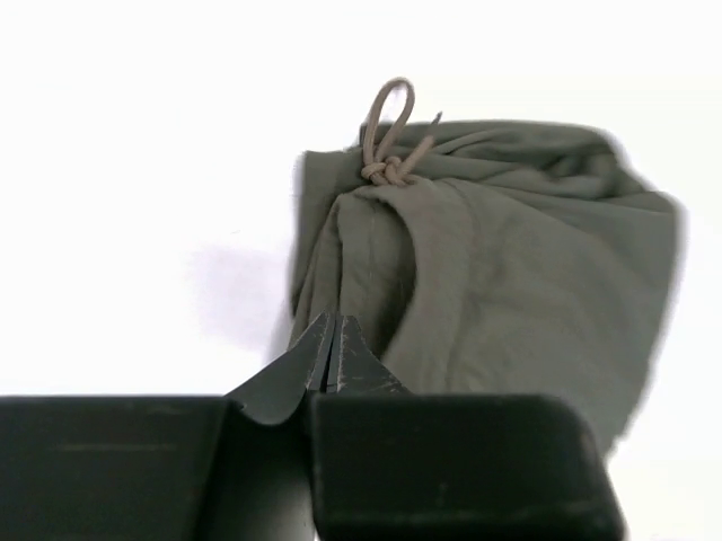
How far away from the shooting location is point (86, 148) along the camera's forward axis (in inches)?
9.60

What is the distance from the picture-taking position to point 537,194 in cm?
26.7

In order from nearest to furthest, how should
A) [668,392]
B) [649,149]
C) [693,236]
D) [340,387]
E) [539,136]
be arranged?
[340,387], [539,136], [649,149], [693,236], [668,392]

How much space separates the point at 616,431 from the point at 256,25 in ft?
1.097

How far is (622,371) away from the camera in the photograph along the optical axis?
28.7 cm

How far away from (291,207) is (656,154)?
0.805 feet

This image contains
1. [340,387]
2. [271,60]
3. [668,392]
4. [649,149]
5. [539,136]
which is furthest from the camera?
[668,392]

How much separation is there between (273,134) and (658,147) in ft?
0.828

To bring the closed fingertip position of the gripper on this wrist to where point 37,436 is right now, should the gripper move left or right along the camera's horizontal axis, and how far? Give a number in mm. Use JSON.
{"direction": "left", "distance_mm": 19}

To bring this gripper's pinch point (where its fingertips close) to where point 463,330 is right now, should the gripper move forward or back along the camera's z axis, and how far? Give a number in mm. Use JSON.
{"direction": "forward", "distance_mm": 115}

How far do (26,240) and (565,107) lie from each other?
0.336 meters

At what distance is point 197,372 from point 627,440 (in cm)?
37.6

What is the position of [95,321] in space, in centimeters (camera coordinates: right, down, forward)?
(-16.9, 3.1, 28.1)

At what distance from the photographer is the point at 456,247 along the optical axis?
0.807 feet

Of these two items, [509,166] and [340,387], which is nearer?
[340,387]

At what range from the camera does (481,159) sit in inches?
10.42

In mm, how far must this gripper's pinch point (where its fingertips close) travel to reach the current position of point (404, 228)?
115

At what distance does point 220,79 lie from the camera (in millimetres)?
241

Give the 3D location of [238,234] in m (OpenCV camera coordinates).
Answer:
(-0.074, -0.024, 0.274)

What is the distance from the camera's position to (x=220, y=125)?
0.820 ft

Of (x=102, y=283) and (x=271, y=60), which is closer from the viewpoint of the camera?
(x=271, y=60)

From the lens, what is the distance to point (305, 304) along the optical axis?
277 millimetres

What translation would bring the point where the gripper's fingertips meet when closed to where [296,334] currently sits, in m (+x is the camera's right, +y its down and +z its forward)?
(-0.036, 0.023, 0.142)

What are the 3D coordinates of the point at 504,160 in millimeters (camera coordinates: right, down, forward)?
(87, -68, 267)

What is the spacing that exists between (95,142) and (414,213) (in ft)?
0.594

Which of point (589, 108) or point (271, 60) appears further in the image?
point (589, 108)

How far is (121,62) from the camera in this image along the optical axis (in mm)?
231
